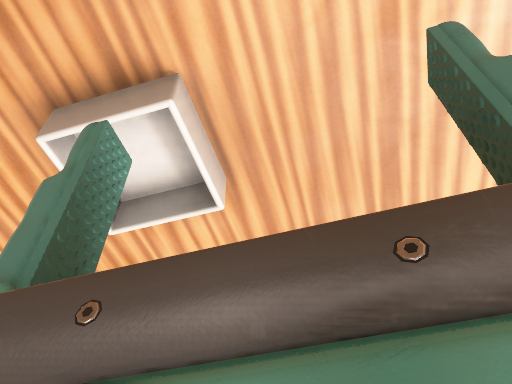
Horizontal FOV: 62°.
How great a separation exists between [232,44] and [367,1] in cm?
8.0

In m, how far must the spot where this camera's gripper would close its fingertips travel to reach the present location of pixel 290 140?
0.15

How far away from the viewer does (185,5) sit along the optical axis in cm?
23.7

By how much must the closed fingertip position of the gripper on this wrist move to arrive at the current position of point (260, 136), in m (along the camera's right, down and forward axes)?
(0.000, -0.007, 0.147)

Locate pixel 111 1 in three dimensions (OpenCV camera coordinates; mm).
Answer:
(-80, -105, 235)

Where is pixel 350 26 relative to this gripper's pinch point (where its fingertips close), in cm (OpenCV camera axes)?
(5.2, -6.4, 9.7)

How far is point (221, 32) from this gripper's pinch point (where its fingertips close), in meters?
0.12

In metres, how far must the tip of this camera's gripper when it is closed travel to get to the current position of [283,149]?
0.15

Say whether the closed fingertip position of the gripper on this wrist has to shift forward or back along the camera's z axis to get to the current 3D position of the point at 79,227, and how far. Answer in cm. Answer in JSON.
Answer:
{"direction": "back", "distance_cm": 2.8}

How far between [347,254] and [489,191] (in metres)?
0.02

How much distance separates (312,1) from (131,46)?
0.355ft

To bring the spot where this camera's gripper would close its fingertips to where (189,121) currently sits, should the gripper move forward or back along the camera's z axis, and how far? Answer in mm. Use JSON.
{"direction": "forward", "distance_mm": 110}

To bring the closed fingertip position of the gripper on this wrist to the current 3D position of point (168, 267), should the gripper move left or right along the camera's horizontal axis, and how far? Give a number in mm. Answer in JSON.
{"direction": "left", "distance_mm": 17}

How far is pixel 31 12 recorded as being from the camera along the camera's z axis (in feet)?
0.78

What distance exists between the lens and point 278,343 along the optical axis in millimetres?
55

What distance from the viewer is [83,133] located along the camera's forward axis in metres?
0.15

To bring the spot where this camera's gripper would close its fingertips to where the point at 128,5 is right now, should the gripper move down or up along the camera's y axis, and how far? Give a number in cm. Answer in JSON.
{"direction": "up", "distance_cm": 7.2}

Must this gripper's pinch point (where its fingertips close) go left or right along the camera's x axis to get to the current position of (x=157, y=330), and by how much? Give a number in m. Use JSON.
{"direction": "left", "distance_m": 0.017}

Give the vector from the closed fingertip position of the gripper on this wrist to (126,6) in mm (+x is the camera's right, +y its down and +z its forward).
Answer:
(-75, -72, 88)

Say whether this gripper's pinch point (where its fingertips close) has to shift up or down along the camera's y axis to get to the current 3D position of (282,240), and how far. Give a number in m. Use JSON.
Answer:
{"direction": "down", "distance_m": 0.040}
